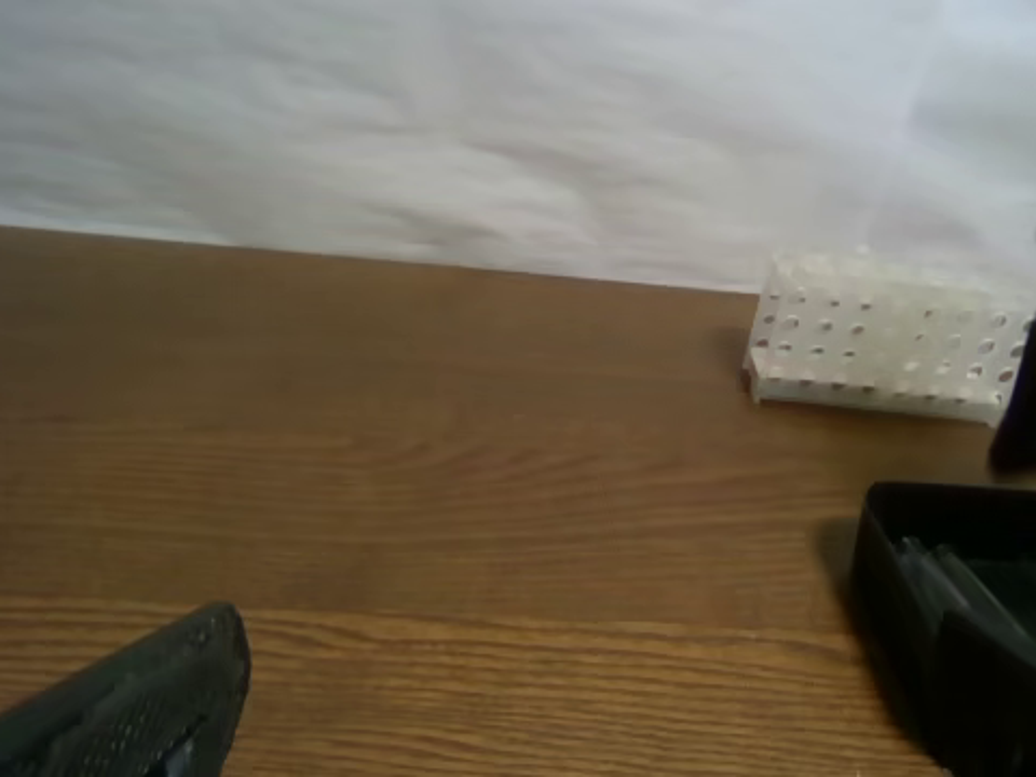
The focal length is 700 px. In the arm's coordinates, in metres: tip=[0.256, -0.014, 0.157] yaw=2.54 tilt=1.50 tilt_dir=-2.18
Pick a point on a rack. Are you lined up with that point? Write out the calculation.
Rack: at (890, 348)
Going straight down, the gripper lands: below the image
Offset right in the image ~ 0.209 m
Offset up in the image ~ 0.356 m
Image right, in the arm's axes = (cos(yaw), sin(yaw)) = (cos(2.54), sin(2.54)) = (-0.824, 0.566)
Image up, in the arm's axes = (-sin(yaw), cos(yaw)) = (-0.566, -0.824)
Move = offset right * image right + offset up * image up = 0.209 * (-0.824, 0.566) + 0.356 * (-0.566, -0.824) = (-0.374, -0.175) m
Goal = tip + move = (0.256, -0.014) + (-0.374, -0.175) = (-0.118, -0.189) m
Distance to move = sqrt((-0.374)**2 + (-0.175)**2) = 0.413 m
Lined up (within 0.02 m)? 0.413 >= 0.02, so no
